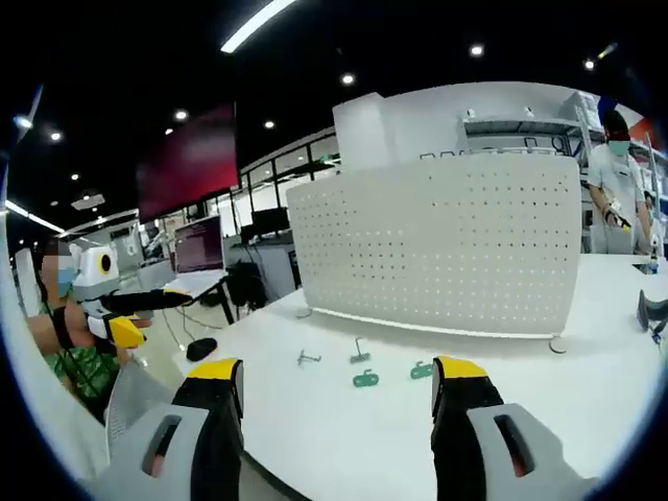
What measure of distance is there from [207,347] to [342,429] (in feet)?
1.34

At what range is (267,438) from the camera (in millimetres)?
234

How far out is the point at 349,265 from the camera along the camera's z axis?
0.55 meters

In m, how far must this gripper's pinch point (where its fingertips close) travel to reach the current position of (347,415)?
0.24

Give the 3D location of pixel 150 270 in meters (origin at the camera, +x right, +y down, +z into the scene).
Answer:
(-3.324, 0.223, 2.886)

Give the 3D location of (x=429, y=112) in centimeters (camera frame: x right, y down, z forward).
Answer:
(118.7, -188.6, 220.7)

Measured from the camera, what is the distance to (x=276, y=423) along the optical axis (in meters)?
0.27

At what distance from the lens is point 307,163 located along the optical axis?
403.1cm

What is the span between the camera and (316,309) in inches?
26.60

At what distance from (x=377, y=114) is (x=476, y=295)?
278.5cm

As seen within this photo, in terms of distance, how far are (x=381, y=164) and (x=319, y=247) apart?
233.3 cm

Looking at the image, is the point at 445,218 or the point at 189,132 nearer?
the point at 445,218

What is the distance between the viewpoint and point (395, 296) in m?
0.49

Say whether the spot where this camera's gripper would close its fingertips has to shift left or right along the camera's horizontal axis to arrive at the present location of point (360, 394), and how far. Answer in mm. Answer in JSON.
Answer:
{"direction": "right", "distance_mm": 28}

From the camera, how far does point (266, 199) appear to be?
4.90 meters

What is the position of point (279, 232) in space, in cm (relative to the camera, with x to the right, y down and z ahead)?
(-85.2, -38.2, 314.1)

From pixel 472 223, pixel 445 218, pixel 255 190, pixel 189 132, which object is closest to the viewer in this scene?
pixel 472 223

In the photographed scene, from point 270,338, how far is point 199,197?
1.830 ft

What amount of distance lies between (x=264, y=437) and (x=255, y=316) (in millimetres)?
465

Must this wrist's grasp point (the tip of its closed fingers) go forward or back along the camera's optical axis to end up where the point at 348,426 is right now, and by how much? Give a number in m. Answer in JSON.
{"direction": "forward", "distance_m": 0.127}

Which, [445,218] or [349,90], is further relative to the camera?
[349,90]

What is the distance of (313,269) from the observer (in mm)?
623

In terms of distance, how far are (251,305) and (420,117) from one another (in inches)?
129.33

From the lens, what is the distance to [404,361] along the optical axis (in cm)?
38.1

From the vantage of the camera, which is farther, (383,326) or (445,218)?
(383,326)

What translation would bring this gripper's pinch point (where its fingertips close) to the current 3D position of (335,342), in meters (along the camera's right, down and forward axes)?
(-0.016, 0.141, 0.359)

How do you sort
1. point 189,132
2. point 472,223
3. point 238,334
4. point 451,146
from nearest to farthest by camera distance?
1. point 472,223
2. point 238,334
3. point 189,132
4. point 451,146
